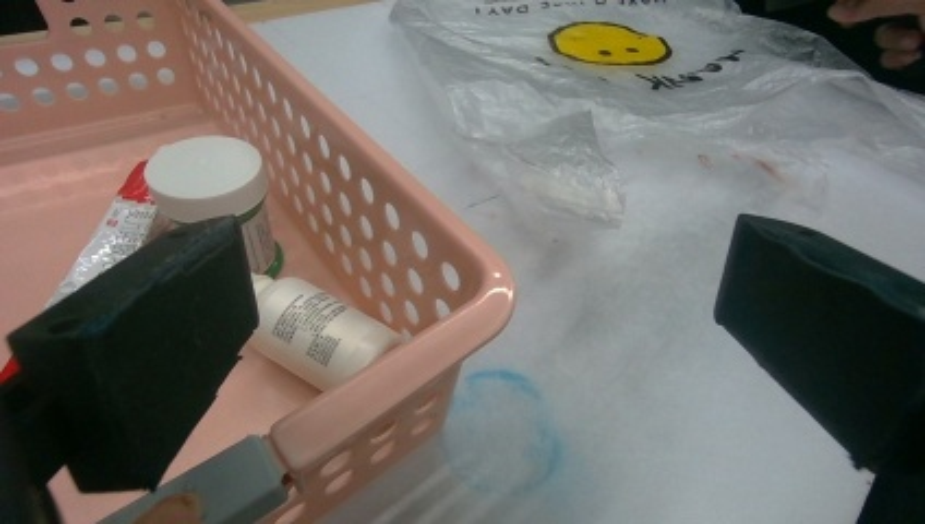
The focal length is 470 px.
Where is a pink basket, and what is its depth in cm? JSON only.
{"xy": [149, 73], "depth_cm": 27.3}
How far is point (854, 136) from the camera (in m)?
0.366
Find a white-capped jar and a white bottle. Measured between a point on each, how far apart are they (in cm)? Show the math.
White-capped jar: pixel (203, 171), depth ≈ 17.4 cm
White bottle: pixel (317, 335), depth ≈ 15.9 cm
Gap across the image ≈ 7.4 cm
Depth gap = 17.4 - 15.9 = 1.5 cm
Straight-line distance = sqrt(gap across the image^2 + depth gap^2) = sqrt(7.4^2 + 1.5^2) = 7.6 cm
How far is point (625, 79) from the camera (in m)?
0.394
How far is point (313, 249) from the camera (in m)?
0.221
